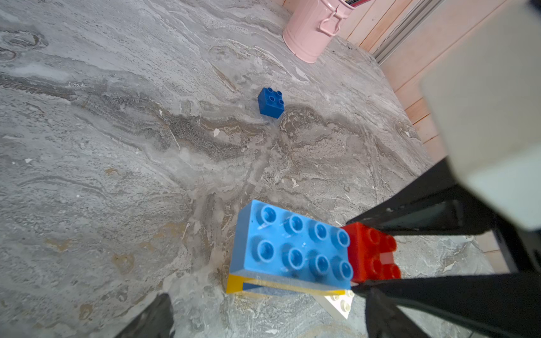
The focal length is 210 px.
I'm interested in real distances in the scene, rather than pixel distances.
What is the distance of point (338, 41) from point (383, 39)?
20.3 cm

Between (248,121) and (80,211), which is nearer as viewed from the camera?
(80,211)

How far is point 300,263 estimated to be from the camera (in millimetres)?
96

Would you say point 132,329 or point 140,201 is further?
point 140,201

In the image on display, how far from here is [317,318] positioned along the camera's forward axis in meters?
0.213

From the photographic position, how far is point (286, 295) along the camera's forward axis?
0.208 metres

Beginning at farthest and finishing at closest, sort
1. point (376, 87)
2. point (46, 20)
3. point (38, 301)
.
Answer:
point (376, 87) → point (46, 20) → point (38, 301)

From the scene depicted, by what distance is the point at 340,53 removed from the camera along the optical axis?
1.873 feet

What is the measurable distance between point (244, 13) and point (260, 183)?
1.080 feet

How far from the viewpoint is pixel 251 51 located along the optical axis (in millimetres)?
366

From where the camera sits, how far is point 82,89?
0.201 meters

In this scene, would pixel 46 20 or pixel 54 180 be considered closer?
pixel 54 180

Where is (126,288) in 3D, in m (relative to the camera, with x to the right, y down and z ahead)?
(-0.105, 0.082, 0.151)

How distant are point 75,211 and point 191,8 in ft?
1.036

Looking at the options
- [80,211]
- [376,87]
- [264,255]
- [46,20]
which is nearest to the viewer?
[264,255]

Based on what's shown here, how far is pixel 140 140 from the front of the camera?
0.206m

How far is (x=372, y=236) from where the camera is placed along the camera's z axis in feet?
0.422

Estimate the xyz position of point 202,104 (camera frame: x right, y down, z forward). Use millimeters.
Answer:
(-84, -73, 263)

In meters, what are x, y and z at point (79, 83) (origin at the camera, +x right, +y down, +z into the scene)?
(-0.179, -0.075, 0.202)

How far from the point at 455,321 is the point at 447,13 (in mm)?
788

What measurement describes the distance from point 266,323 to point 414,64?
77.2cm

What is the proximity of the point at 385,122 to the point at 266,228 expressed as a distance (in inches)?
20.47

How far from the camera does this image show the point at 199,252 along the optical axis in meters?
0.187
